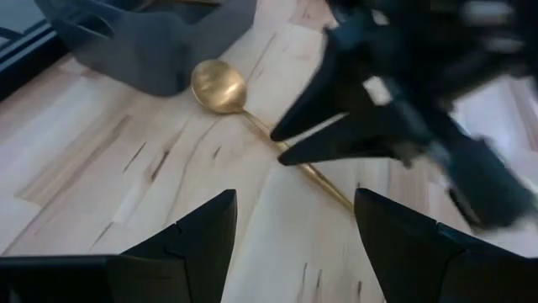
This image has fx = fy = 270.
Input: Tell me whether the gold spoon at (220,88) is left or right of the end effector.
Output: Left.
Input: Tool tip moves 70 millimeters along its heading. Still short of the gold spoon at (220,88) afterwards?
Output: yes
